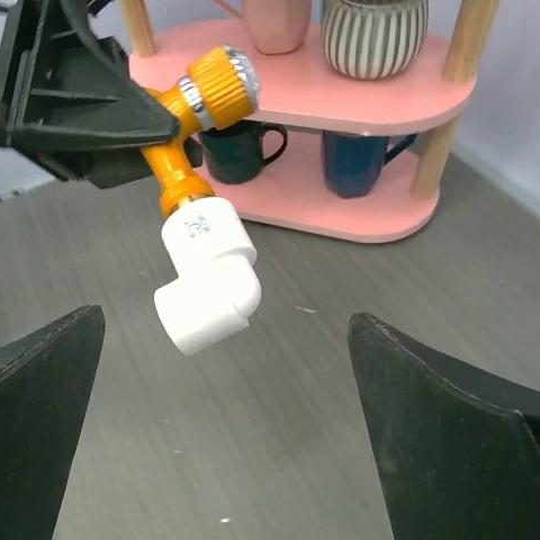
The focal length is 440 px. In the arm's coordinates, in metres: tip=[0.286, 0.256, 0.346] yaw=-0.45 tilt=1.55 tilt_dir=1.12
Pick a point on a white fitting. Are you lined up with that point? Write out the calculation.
White fitting: pixel (205, 306)
Going straight down, the gripper lands at: (267, 509)
Offset right in the image ≈ -0.011 m
Offset up in the image ≈ 0.023 m
Image right, in the arm's axes = (cos(yaw), sin(yaw)) = (cos(-0.45), sin(-0.45)) = (0.900, -0.435)
Image up, in the arm's axes = (-sin(yaw), cos(yaw)) = (0.435, 0.900)
Move = offset right × image right + offset up × image up = -0.011 × (0.900, -0.435) + 0.023 × (0.435, 0.900) = (0.000, 0.025) m
New position = tip + move = (0.286, 0.256) + (0.000, 0.025) = (0.286, 0.281) m
Length of the move = √(0.000² + 0.025²) = 0.025 m
Lined up (within 0.02 m)? 0.025 ≥ 0.02, so no
